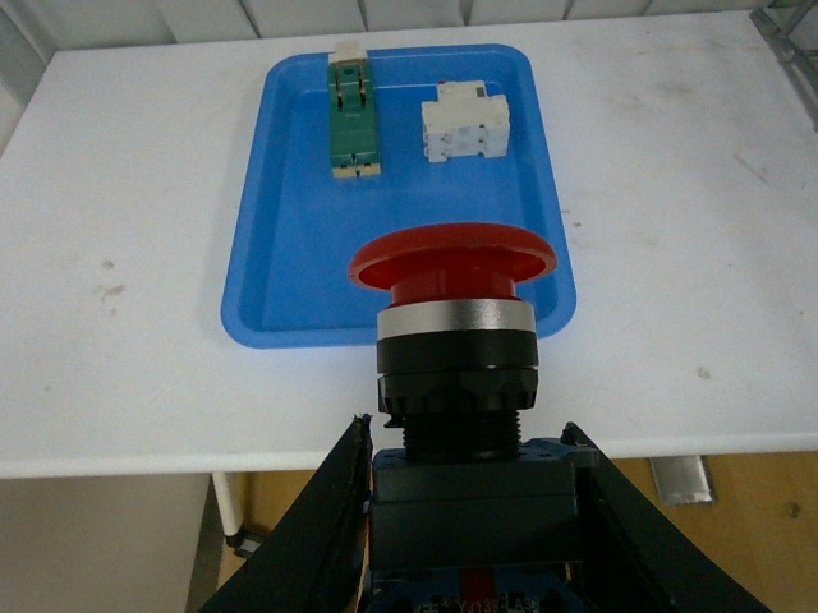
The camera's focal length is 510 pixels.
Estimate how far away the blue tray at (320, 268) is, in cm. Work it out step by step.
True size ≈ 26.1 cm
Edge pixels: (242, 202), (554, 188)
Size in pixels = √((554 − 242)² + (202 − 188)²) = 312 px
Distance = focal length × true size ÷ size in pixels = 510 × 26.1 ÷ 312 = 42.7 cm
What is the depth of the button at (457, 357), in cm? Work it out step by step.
True size ≈ 3.7 cm
Edge pixels: (451, 223), (462, 460)
Size in pixels = √((462 − 451)² + (460 − 223)²) = 237 px
Distance = focal length × true size ÷ size in pixels = 510 × 3.7 ÷ 237 = 8.0 cm
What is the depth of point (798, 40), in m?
0.508
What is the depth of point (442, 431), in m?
0.080
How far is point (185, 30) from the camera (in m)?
0.574
